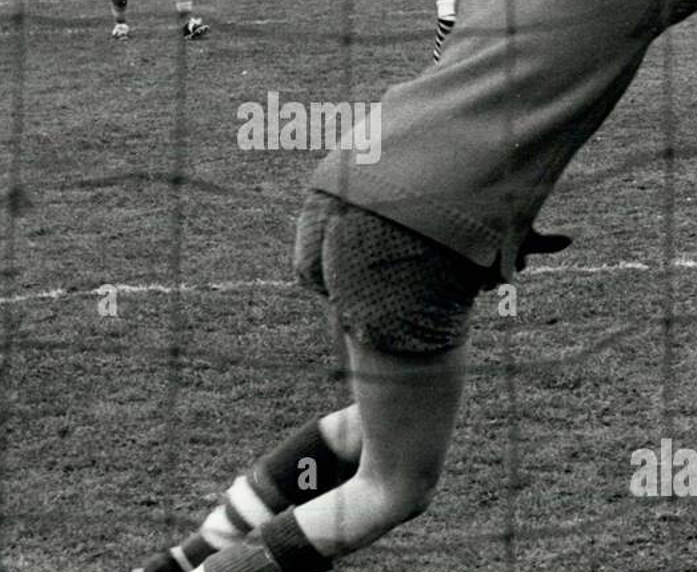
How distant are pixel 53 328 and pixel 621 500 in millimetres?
2361

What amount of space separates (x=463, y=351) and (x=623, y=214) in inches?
169

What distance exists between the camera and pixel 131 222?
28.1 feet

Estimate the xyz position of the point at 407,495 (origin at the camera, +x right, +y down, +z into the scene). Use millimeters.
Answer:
(121, 431, 4332)

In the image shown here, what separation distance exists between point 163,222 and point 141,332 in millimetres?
1617

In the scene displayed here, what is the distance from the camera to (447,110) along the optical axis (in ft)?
13.4

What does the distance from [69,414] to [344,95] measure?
5.15 m

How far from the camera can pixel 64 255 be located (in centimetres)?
805

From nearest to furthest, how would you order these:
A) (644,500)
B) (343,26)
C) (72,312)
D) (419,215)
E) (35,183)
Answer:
(419,215)
(644,500)
(72,312)
(35,183)
(343,26)

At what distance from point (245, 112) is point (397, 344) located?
6795mm

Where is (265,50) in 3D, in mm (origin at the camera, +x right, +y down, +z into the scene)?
(-511, -1460, 12869)

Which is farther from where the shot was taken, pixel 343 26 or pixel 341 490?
pixel 343 26

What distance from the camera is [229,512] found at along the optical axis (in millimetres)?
4695

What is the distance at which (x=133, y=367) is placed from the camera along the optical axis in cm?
665

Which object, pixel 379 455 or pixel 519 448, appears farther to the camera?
pixel 519 448

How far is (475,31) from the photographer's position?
13.5ft

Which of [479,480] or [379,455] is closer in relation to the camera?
[379,455]

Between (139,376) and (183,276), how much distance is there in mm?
1162

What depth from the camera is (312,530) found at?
4398mm

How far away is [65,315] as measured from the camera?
23.7 feet

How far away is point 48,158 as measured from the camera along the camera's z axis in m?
9.96

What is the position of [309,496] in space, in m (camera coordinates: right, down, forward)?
(-0.09, 0.47, 4.67)

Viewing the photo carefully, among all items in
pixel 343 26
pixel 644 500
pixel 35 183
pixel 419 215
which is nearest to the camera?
pixel 419 215
